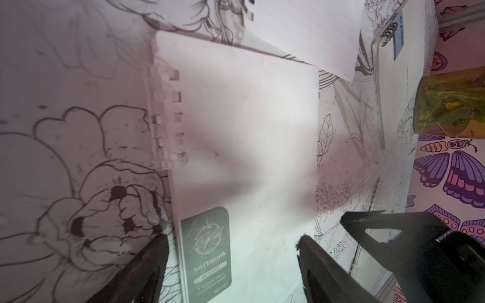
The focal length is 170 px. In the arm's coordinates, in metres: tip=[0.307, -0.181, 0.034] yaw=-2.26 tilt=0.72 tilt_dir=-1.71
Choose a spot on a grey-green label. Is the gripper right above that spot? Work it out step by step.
Grey-green label: at (207, 252)
Where the gripper would land: (213, 225)
Error right in the image: about -0.005 m
Error up in the image: about -0.017 m
Image right, in the arm's axes = (cos(yaw), sin(yaw)) = (cos(-2.26), sin(-2.26)) = (-0.636, -0.772)
Image up, in the arm's axes = (-sin(yaw), cos(yaw)) = (0.772, -0.636)
Move = error right * image right + error up * image up = -0.005 * (-0.636, -0.772) + (-0.017) * (0.772, -0.636) = (-0.010, 0.015) m
Goal = tip + move = (0.307, -0.181) + (-0.010, 0.015) = (0.297, -0.166) m
Length of the move = sqrt((-0.010)^2 + 0.015^2) = 0.018 m
Lined up (within 0.02 m)? 0.018 < 0.02, so yes
